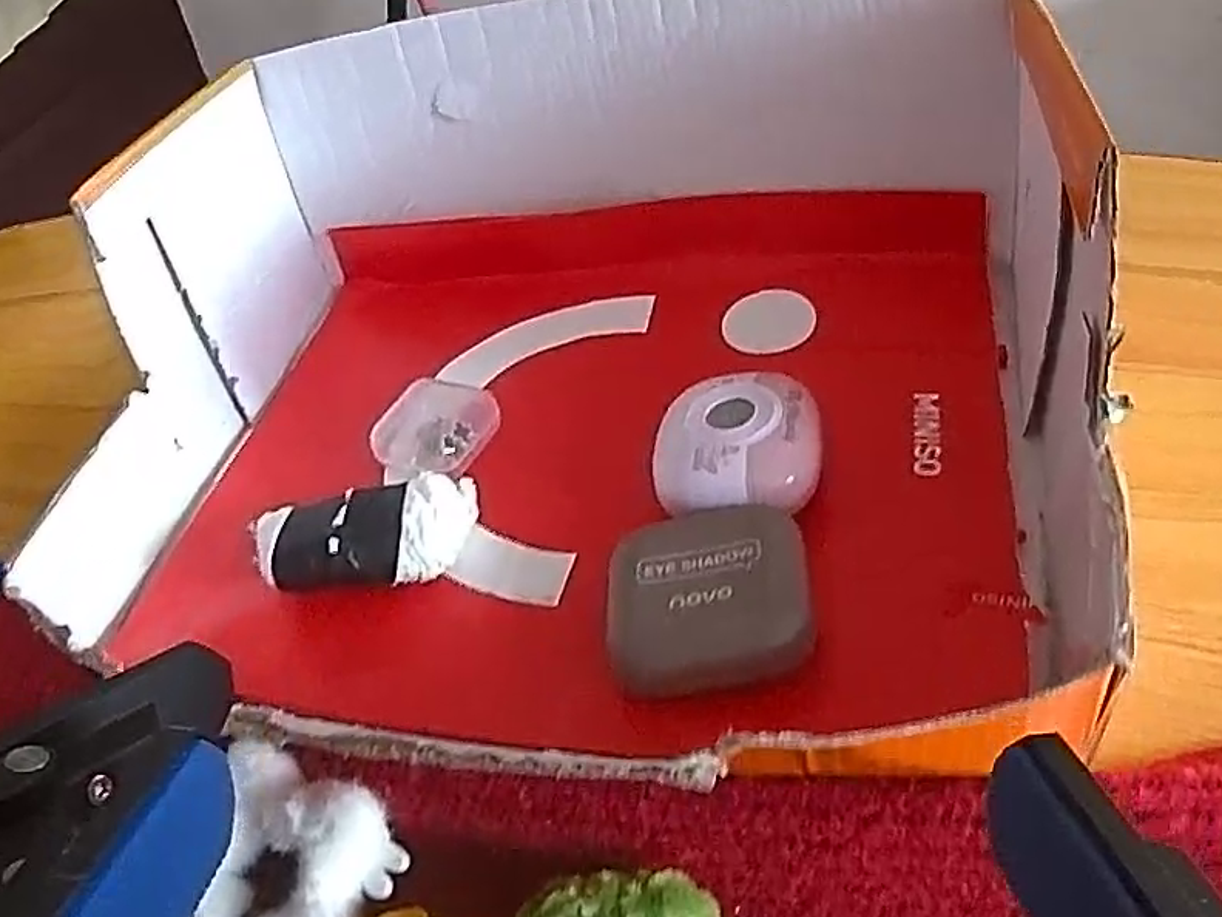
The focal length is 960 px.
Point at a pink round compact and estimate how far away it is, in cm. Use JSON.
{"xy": [735, 439], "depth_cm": 24.7}
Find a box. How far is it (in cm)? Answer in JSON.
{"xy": [546, 201], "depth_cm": 34.5}
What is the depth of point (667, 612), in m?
0.216
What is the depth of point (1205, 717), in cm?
19.0
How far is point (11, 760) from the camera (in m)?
0.111
